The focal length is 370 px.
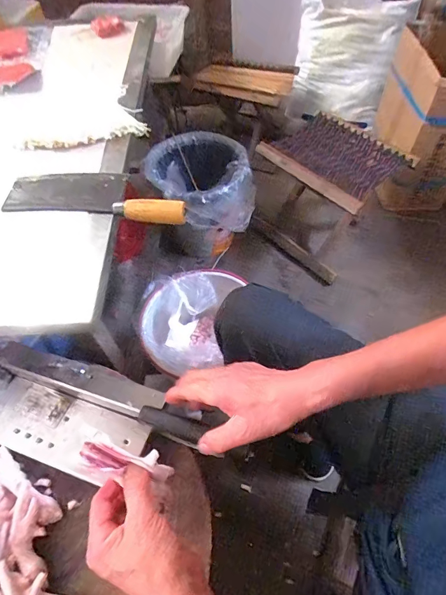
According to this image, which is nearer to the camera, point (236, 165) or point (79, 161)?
point (79, 161)

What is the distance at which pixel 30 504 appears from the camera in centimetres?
43.4

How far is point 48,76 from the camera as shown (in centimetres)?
71.3

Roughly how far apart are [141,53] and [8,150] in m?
0.362

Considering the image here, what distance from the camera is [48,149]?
0.599m

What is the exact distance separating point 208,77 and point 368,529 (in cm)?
124.7

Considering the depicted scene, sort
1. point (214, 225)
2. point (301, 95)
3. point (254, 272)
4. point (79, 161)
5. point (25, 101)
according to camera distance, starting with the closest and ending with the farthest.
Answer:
point (79, 161) < point (25, 101) < point (214, 225) < point (254, 272) < point (301, 95)

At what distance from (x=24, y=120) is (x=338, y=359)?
624 mm

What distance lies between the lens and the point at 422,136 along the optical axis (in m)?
1.082

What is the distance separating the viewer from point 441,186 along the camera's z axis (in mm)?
1088

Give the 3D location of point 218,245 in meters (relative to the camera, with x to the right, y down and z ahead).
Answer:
(-0.013, -0.155, 1.102)

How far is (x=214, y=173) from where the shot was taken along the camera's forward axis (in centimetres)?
101.3

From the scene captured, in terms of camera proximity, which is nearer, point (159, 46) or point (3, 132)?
point (3, 132)

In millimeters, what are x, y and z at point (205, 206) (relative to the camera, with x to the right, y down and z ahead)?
(-43, -219, 897)

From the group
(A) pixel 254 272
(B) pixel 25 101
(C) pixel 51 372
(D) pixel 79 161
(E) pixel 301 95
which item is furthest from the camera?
(E) pixel 301 95

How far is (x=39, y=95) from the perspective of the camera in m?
0.670

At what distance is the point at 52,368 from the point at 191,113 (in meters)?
1.160

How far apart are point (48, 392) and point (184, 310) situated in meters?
0.346

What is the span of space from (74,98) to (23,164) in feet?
0.523

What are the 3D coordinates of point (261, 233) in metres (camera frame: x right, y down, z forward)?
(0.112, -0.186, 1.089)

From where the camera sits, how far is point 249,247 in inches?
43.64

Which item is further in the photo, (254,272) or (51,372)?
(254,272)

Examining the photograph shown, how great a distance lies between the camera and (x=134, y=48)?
0.769 m
